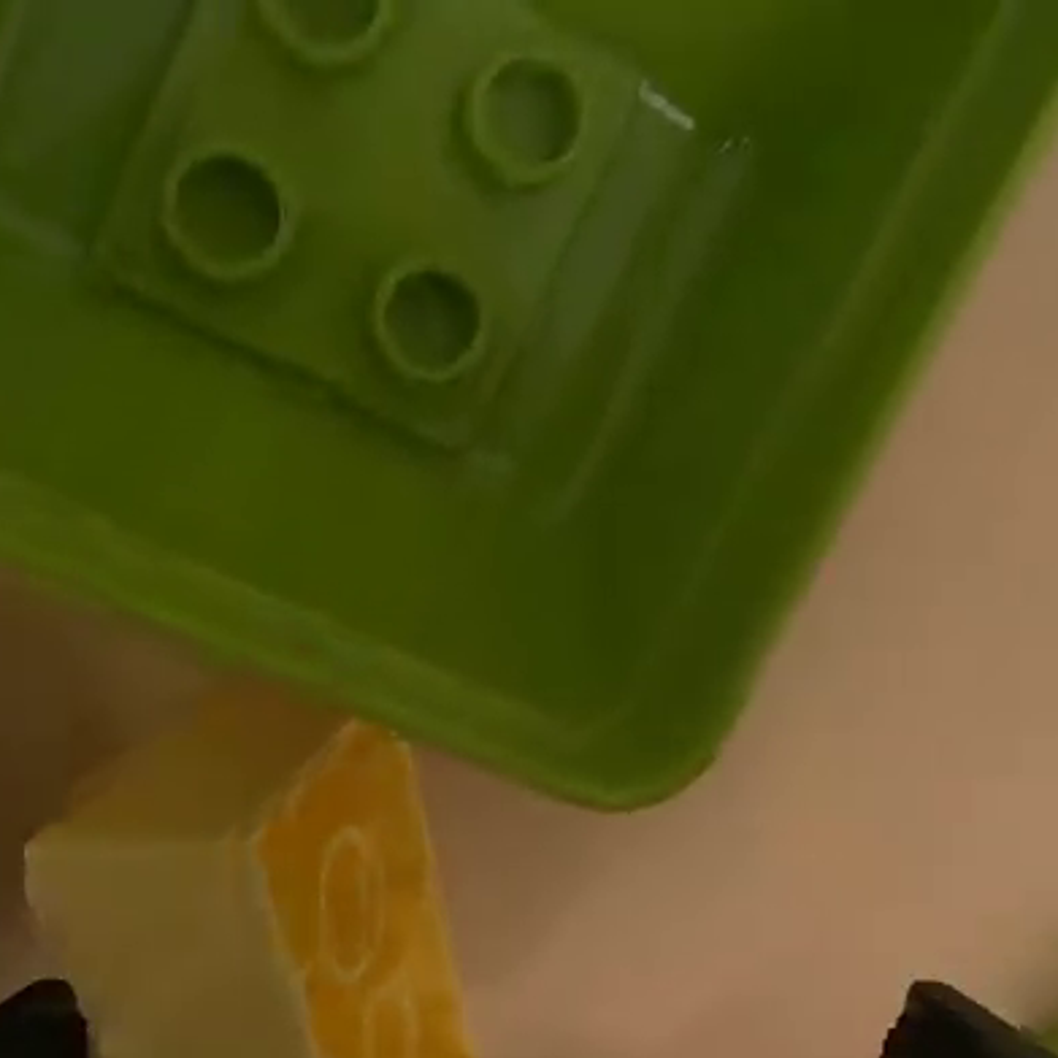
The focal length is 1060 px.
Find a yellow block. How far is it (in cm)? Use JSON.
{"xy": [380, 945], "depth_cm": 8.8}
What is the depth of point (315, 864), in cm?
7.9
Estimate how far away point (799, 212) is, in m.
0.075
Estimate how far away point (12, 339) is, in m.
0.072
